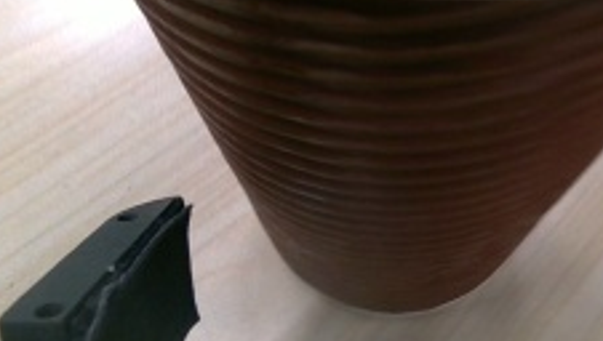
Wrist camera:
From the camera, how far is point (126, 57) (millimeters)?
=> 187 mm
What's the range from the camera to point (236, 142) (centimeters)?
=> 8.4 cm
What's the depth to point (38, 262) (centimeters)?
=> 15.2 cm
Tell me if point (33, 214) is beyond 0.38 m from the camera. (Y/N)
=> N
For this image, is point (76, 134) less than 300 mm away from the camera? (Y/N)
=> Y
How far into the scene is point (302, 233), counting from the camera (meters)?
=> 0.104 m
